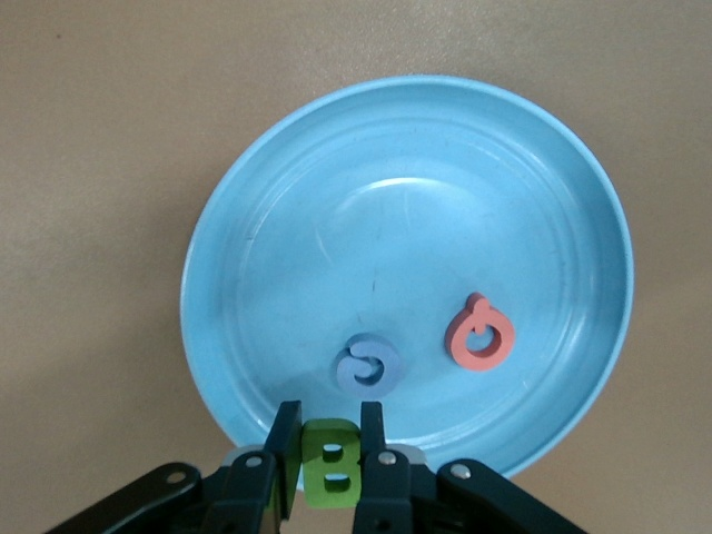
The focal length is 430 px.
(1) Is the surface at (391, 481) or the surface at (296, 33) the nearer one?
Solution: the surface at (391, 481)
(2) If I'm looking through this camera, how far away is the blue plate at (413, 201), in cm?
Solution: 19.3cm
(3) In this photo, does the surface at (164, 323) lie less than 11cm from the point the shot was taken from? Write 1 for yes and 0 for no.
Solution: 0
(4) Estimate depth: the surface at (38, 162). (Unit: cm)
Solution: 18.2cm
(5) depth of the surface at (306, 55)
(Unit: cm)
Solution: 17.9cm
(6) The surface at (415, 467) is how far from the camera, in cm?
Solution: 12.1cm
